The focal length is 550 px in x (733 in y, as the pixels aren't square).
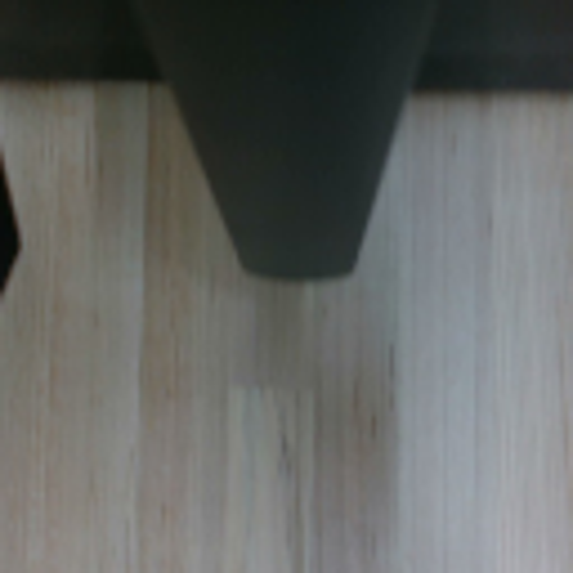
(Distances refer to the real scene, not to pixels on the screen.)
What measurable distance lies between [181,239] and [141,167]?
2.6 centimetres

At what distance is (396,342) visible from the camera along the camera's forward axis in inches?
8.02

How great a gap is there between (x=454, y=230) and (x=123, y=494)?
14.2 cm

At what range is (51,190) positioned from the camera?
214mm

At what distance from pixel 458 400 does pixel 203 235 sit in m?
0.105

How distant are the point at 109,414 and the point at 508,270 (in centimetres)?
15.2

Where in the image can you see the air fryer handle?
[288,136]

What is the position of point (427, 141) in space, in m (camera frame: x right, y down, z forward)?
(0.053, -0.041, 0.208)

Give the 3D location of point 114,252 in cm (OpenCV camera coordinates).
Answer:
(-6.6, -0.9, 21.0)

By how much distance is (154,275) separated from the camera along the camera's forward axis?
0.209 metres

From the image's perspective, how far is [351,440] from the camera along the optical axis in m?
0.202

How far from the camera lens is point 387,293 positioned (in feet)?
0.673

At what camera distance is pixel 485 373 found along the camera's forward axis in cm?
20.1

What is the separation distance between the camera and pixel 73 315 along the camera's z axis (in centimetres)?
21.0

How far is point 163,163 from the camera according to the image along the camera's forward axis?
0.695ft
